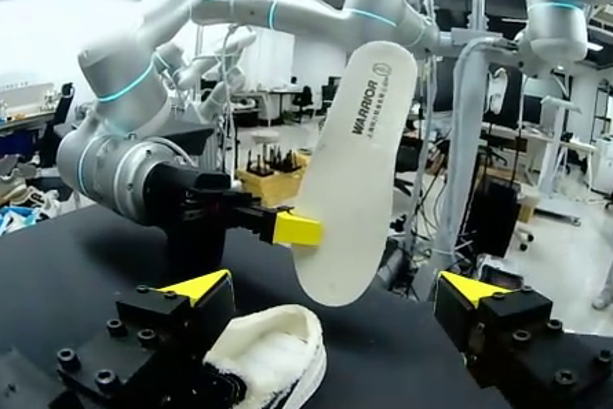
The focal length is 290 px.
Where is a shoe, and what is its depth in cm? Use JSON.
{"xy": [237, 395], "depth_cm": 10.4}
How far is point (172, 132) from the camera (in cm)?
120.3
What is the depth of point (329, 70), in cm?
624.8
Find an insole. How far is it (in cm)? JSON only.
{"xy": [353, 172], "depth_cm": 24.9}
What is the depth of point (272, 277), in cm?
35.3
